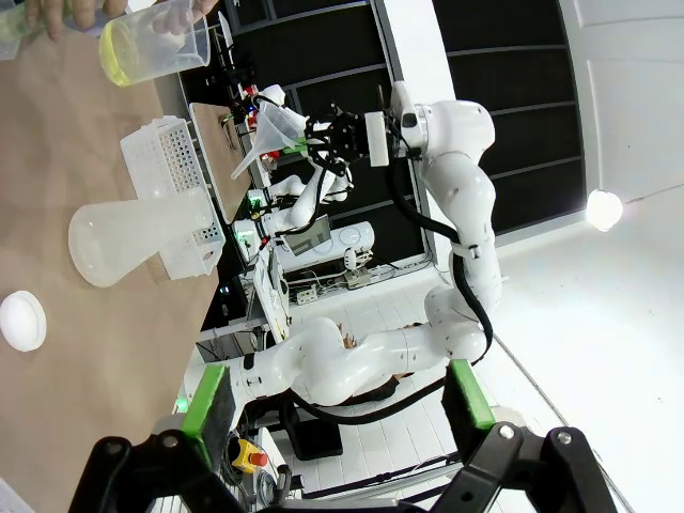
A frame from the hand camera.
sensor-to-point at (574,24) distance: 3.64 m
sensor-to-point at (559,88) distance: 4.12 m
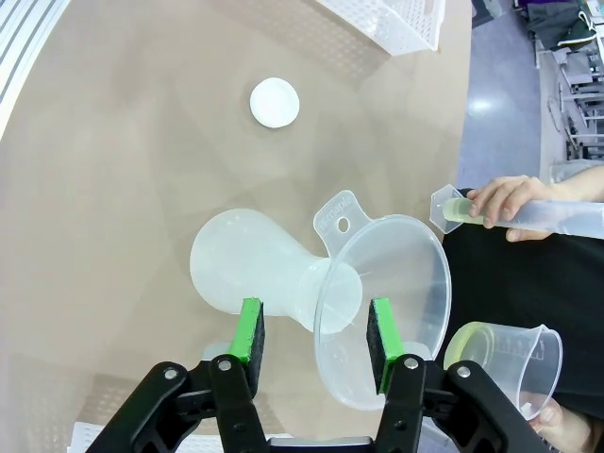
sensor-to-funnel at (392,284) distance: 0.18 m
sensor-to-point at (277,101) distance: 0.35 m
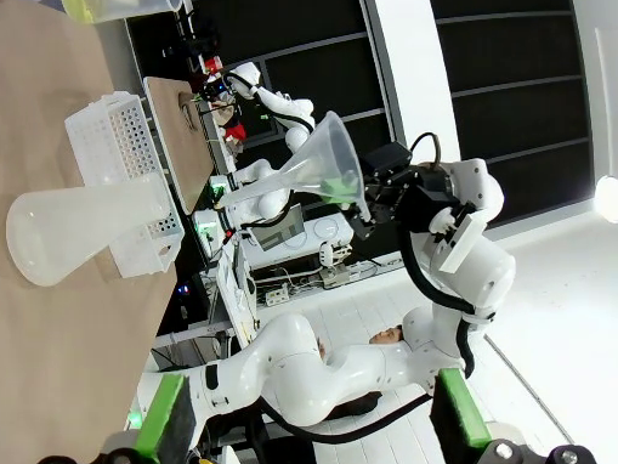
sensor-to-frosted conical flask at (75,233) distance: 0.41 m
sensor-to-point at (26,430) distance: 0.31 m
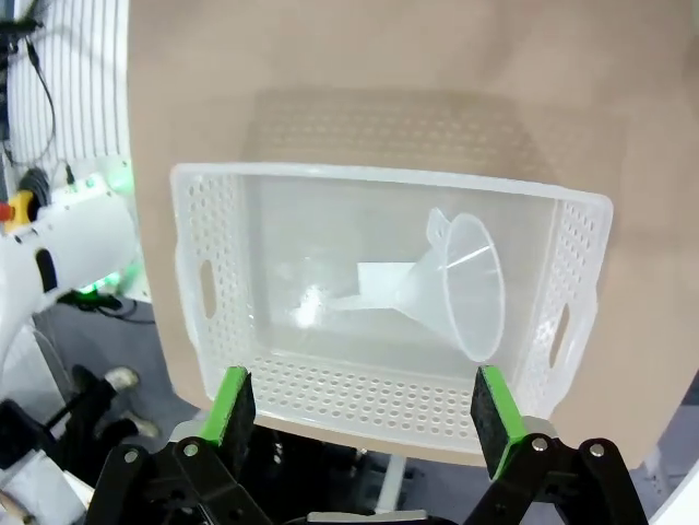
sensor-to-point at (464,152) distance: 0.27 m
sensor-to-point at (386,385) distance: 0.36 m
